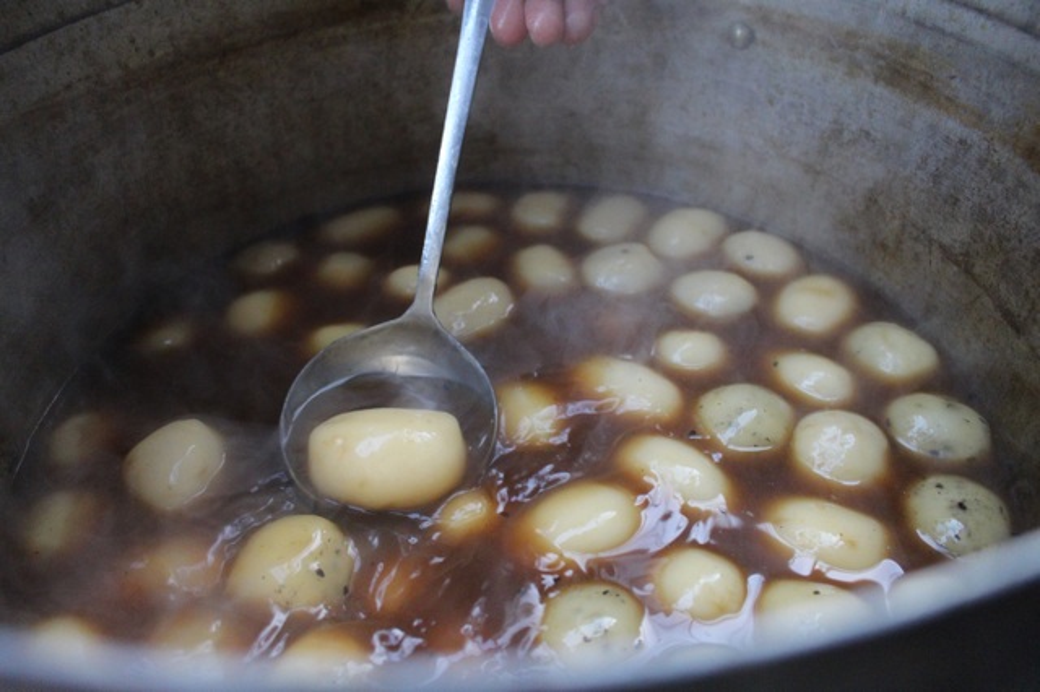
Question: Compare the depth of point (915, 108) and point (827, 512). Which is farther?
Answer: Point (915, 108)

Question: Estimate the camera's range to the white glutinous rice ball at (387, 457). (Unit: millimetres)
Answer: 544mm

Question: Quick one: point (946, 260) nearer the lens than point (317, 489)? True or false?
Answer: False

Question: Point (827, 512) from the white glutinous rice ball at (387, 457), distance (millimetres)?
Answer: 164mm

